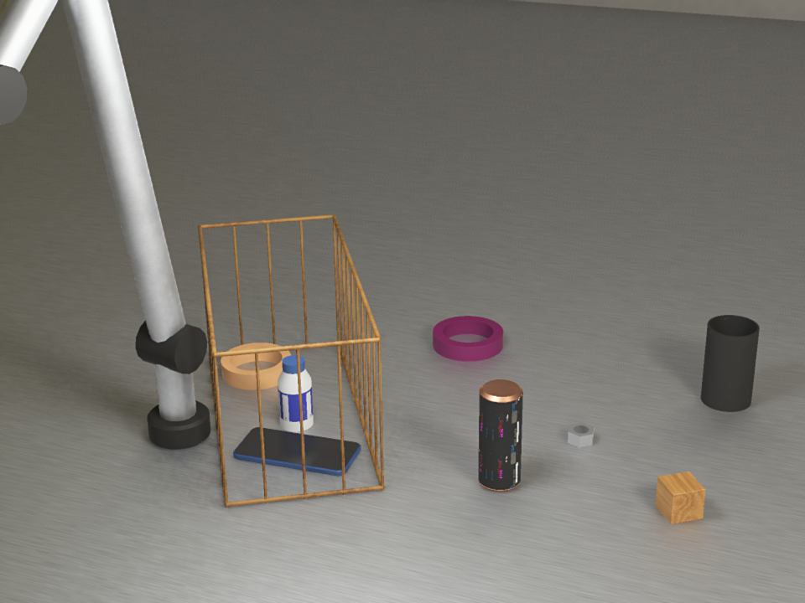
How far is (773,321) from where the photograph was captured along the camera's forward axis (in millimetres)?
2083

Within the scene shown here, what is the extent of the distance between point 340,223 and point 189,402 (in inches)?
31.38

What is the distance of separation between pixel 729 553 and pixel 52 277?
4.147 feet

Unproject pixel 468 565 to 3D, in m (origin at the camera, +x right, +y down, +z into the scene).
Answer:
(0.075, 0.301, 1.520)

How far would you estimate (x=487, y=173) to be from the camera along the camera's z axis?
2.72 m

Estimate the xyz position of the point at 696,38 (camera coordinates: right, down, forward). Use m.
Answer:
(0.816, -0.733, 3.711)

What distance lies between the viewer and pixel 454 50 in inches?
142.56

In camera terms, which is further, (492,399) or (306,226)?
(306,226)

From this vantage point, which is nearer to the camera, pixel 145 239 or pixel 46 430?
pixel 145 239

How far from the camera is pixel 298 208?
255.3 centimetres

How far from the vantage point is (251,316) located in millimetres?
2122

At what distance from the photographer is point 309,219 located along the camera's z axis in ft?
6.34

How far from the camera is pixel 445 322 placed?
6.696 feet

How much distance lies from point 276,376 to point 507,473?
0.42 meters

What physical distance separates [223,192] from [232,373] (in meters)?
0.81

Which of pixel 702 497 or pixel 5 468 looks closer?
pixel 702 497

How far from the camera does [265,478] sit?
63.98 inches
